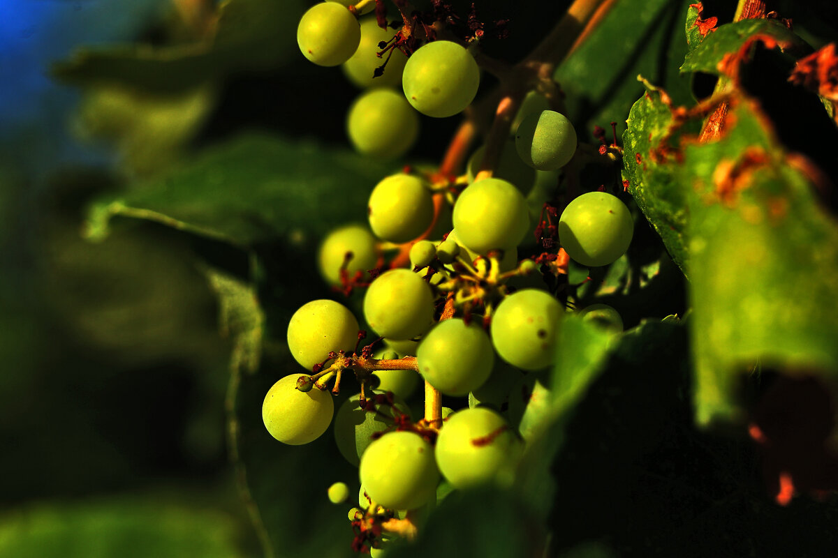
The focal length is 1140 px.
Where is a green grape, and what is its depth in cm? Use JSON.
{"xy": [526, 328], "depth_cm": 18.0}
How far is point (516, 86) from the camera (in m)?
0.22
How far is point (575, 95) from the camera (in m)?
0.25
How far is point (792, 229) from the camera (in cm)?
15.0
